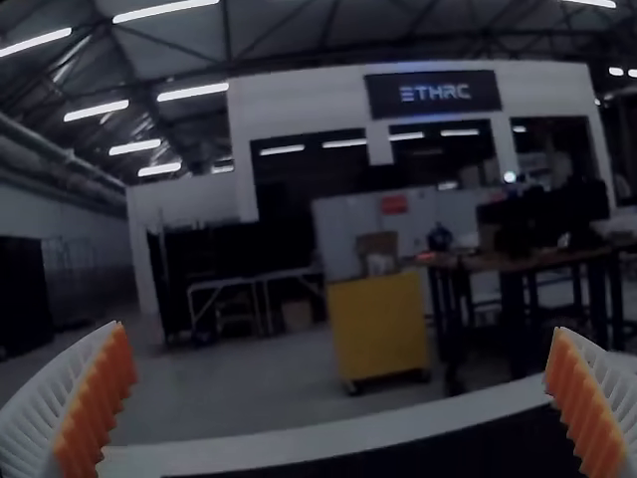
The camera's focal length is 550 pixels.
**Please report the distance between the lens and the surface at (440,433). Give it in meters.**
It's 0.98 m away.

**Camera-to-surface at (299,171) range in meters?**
It's 5.56 m away.

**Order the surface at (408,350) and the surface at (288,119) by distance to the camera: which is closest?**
Closer: the surface at (408,350)

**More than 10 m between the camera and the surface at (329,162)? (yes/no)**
No

